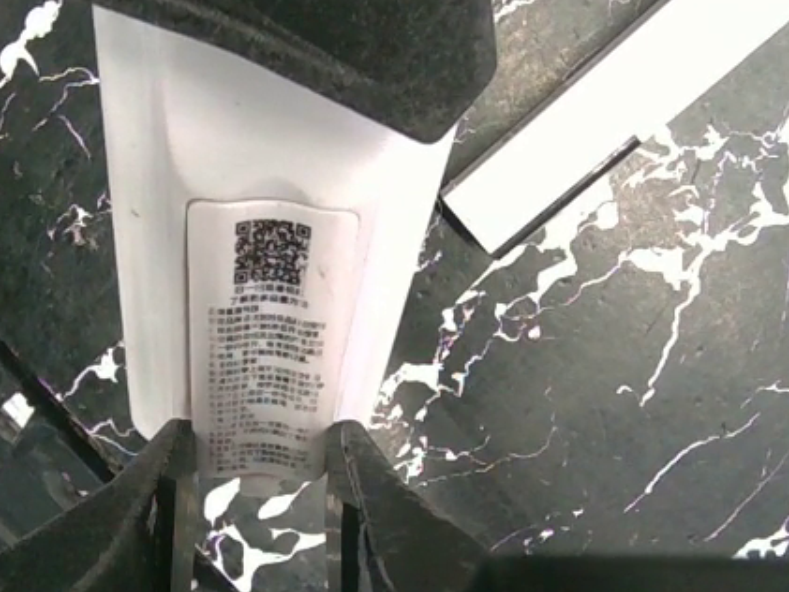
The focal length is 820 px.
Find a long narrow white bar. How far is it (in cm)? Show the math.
Location: (671, 72)
Endpoints: (663, 4), (723, 76)
Size in pixels = √((723 − 663)² + (76 − 4)²) = 94 px
Real size ≈ 2.5 cm
Depth = focal length × real size ÷ size in pixels = 820 × 2.5 ÷ 94 = 21.8 cm
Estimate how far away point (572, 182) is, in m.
0.228
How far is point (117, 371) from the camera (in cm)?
29.1
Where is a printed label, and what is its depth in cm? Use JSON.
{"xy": [268, 287], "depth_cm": 12.1}
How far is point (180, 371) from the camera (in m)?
0.133
